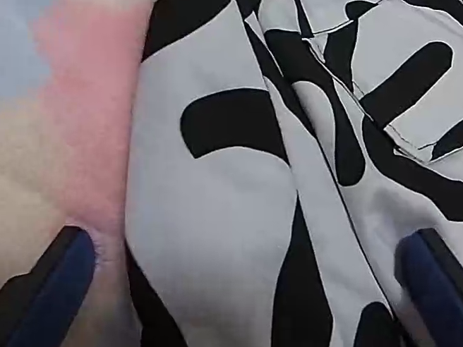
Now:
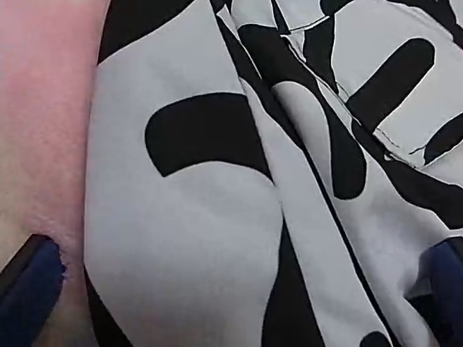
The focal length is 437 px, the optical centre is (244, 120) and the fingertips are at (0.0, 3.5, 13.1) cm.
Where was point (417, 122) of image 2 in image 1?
[429, 120]
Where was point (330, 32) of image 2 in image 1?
[353, 35]
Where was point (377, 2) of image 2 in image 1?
[402, 6]
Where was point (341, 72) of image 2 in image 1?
[359, 72]
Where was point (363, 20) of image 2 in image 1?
[385, 25]
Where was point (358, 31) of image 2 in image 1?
[380, 35]
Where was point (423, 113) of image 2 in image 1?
[436, 113]
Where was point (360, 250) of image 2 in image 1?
[362, 231]
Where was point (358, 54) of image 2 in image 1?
[377, 57]
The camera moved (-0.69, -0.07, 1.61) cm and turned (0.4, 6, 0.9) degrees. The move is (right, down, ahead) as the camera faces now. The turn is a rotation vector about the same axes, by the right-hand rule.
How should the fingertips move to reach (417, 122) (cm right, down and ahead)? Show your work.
Match in image 1: (429, 120)
Lens distortion: too large to triangulate
Estimated depth ≈ 14.3 cm
Right of the camera ≈ 6.0 cm
Down from the camera ≈ 0.1 cm
From the fingertips = (right, down, depth) − fingertips = (6.0, 0.1, 14.3) − (0.0, 3.5, 13.1) = (6.0, -3.4, 1.2) cm
If I closed now, would that point be between the fingertips? no
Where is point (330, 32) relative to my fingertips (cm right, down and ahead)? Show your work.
Match in image 1: (353, 35)
Lens distortion: too large to triangulate
Estimated depth ≈ 16.0 cm
Right of the camera = (x − centre x) × depth ÷ focal length = (330 − 244) × 16.0 ÷ 437 = 3.1 cm
Down from the camera = (y − centre y) × depth ÷ focal length = (32 − 120) × 16.0 ÷ 437 = -3.2 cm
From the fingertips = (right, down, depth) − fingertips = (3.1, -3.2, 16.0) − (0.0, 3.5, 13.1) = (3.1, -6.7, 2.9) cm
If I closed now, would that point be between the fingertips? no
